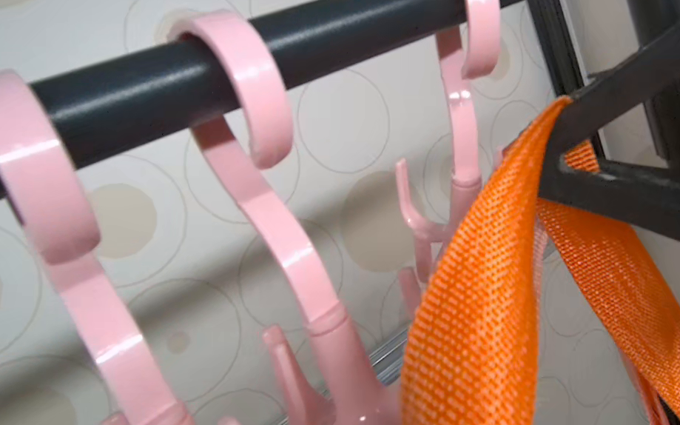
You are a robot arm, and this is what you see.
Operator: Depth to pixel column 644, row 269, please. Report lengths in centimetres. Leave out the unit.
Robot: 14.9
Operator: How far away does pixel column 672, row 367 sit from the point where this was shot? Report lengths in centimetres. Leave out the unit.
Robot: 14.6
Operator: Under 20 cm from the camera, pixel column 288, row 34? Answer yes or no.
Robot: yes
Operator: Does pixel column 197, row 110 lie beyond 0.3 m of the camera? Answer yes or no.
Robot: no
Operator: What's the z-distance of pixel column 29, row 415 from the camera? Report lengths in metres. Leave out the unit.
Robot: 0.449
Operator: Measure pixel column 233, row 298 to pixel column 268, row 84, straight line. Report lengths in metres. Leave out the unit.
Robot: 0.405
